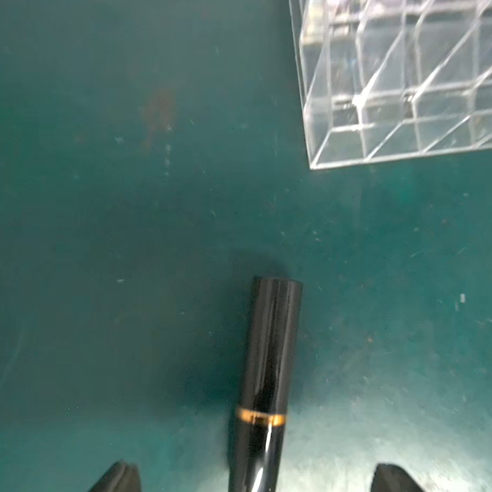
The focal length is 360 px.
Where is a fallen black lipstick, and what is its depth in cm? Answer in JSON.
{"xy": [262, 381], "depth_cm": 12.9}
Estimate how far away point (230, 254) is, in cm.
14.7
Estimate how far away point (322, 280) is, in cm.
14.8
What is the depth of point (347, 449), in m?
0.146
